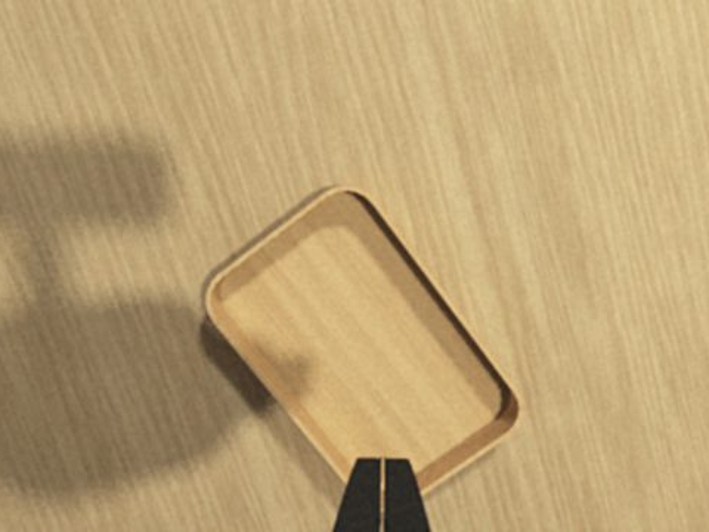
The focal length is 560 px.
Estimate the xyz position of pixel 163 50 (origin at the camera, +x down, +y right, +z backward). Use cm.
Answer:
(-10.2, -9.1, -26.7)

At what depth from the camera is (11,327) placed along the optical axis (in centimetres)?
29.0

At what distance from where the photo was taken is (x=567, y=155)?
269mm

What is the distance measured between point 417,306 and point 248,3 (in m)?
0.166

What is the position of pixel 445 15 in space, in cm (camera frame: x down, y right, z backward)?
(-11.8, 4.3, -26.0)

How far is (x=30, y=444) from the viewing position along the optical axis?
0.300 meters

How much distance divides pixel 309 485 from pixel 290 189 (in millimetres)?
158

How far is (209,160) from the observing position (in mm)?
274

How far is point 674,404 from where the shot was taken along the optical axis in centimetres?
28.7

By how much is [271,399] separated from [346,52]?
0.178 m

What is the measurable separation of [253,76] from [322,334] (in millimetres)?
131

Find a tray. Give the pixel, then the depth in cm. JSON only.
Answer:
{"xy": [364, 342], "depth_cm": 28.3}

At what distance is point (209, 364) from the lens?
0.291 m

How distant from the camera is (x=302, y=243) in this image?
0.906 feet

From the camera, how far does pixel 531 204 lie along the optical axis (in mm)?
273
